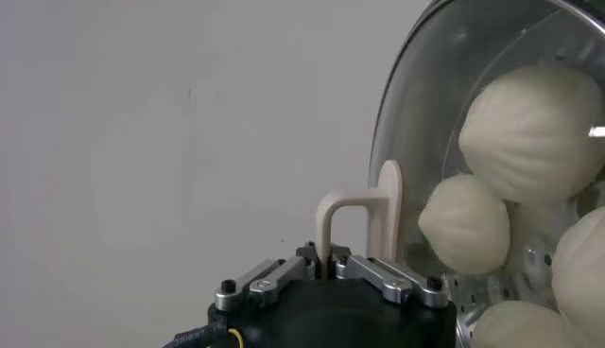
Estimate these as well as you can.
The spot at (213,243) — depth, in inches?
18.9 inches
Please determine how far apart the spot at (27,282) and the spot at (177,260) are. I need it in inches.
9.5 inches
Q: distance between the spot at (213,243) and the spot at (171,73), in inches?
10.5 inches
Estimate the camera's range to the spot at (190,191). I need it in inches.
18.7 inches
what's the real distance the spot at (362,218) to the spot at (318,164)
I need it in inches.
4.4 inches
